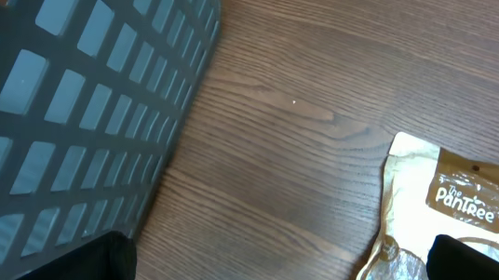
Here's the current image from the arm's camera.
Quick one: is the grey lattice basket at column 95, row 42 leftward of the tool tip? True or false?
true
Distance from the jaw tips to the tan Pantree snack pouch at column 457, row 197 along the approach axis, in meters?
0.15
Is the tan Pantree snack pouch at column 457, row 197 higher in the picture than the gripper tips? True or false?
true
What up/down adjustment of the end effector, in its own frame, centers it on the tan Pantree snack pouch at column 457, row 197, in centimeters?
9 down
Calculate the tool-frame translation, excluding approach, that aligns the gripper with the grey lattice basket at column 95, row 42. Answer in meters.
0.09 left / 0.05 up
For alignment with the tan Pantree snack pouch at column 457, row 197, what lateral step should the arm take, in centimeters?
17 right
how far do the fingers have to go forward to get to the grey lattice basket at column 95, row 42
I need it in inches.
3
